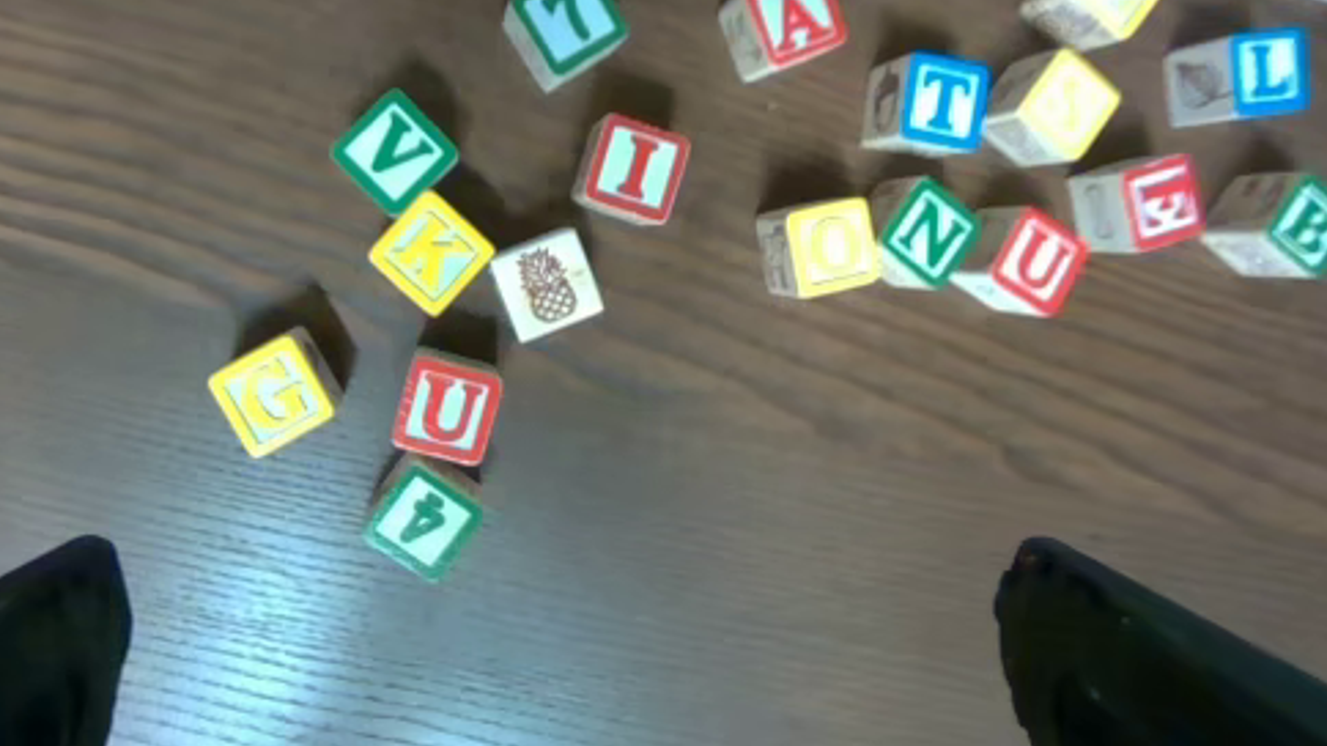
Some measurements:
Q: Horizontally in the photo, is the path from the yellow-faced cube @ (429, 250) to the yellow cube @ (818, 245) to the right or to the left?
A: Right.
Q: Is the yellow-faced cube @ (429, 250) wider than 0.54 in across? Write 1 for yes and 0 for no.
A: 1
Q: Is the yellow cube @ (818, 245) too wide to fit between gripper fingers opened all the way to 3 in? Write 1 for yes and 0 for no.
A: 0
